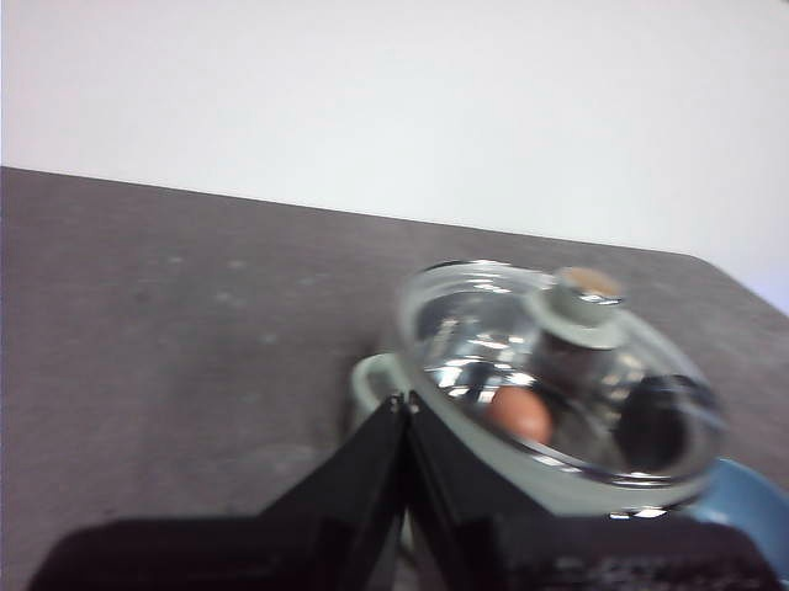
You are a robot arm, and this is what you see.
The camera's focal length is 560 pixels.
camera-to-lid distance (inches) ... 14.2
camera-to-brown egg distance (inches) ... 16.1
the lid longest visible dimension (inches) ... 9.2
